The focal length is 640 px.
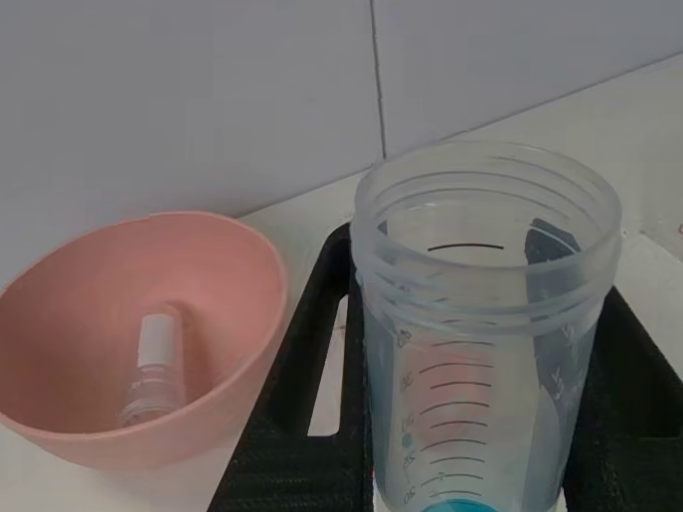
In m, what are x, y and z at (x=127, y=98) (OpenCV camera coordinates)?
(-0.128, -0.095, 0.401)

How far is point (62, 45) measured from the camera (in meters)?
0.367

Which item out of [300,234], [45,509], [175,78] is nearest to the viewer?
[45,509]

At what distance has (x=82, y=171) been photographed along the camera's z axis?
0.417m

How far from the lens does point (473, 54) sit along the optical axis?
0.506 meters

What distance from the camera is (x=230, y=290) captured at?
1.245ft

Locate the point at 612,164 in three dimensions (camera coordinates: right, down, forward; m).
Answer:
(0.213, -0.072, 0.487)

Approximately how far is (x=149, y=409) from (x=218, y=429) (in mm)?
34

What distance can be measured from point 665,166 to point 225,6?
1.121 ft

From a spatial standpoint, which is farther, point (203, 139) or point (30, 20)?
point (203, 139)

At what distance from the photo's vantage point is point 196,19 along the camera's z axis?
1.284 feet

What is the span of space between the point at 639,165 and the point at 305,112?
0.261 meters

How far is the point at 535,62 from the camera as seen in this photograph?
54.0cm

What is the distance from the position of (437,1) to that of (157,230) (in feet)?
0.845

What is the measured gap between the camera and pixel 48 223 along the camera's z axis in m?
0.426

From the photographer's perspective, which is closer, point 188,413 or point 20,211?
point 188,413

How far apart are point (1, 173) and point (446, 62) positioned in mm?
318

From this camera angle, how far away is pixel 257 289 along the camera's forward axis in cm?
35.8

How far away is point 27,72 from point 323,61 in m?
0.183

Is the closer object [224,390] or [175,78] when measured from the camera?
[224,390]

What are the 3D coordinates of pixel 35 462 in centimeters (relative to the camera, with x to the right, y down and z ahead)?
(-16.5, 11.2, 36.1)

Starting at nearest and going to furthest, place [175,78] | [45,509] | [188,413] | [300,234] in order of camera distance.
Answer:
[188,413], [45,509], [175,78], [300,234]

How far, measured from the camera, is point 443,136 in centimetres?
54.4
